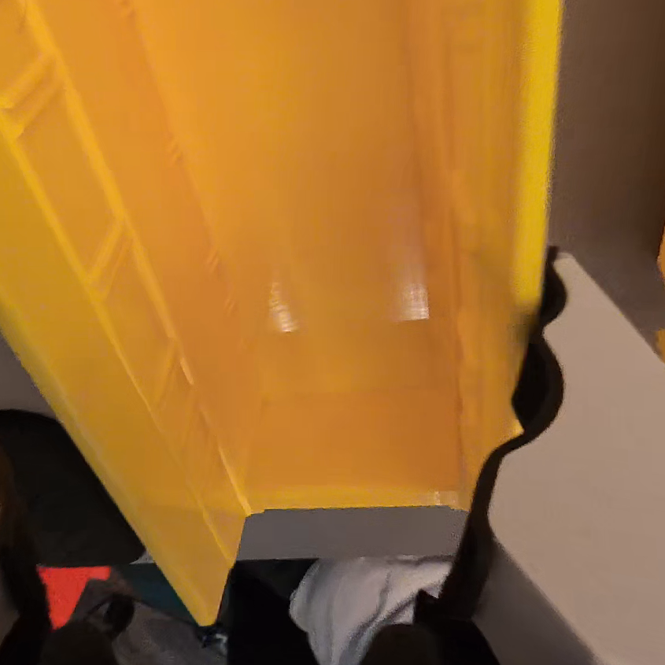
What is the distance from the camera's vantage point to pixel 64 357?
14.4 cm

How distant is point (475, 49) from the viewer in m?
0.120

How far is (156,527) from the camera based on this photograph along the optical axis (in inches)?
7.50

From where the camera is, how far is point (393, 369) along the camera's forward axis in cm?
27.9

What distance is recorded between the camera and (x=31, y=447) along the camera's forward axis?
395 mm

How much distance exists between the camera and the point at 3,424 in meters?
0.387
